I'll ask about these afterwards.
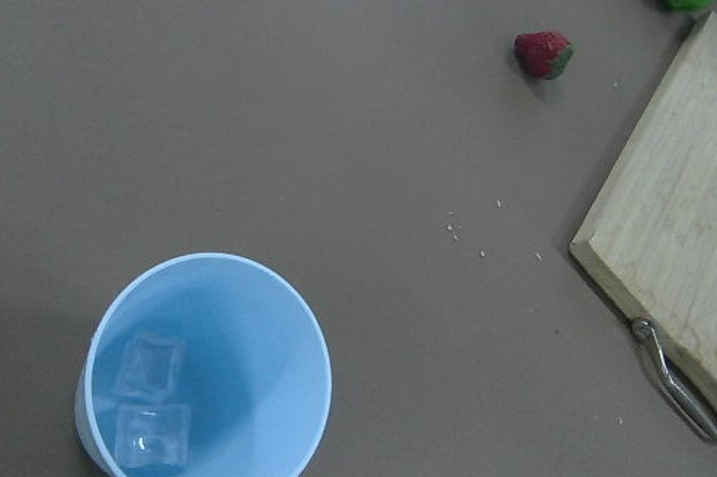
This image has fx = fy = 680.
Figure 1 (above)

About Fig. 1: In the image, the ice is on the left.
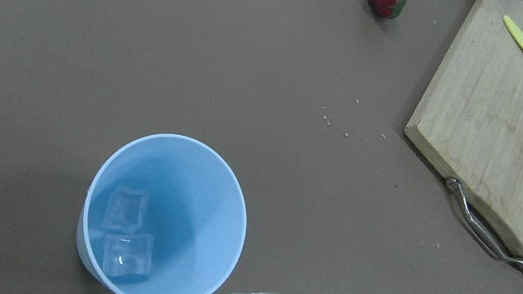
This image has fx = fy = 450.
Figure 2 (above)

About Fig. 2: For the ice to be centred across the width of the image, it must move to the right.
